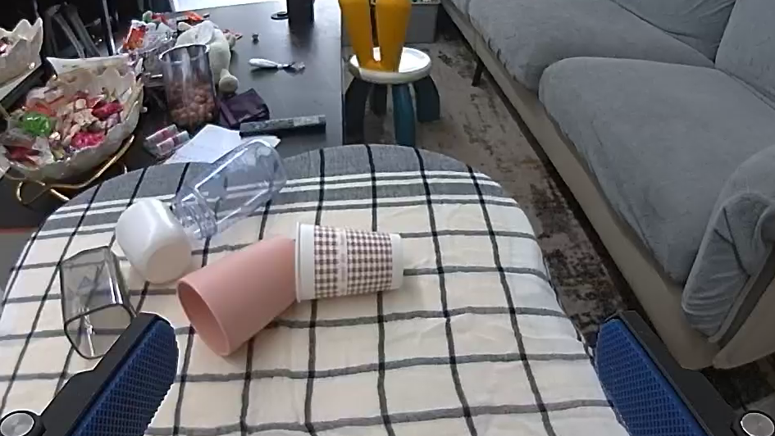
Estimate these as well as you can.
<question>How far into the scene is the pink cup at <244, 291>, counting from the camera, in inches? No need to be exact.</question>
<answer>Approximately 15in.</answer>
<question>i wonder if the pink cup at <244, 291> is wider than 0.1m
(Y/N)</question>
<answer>N.</answer>
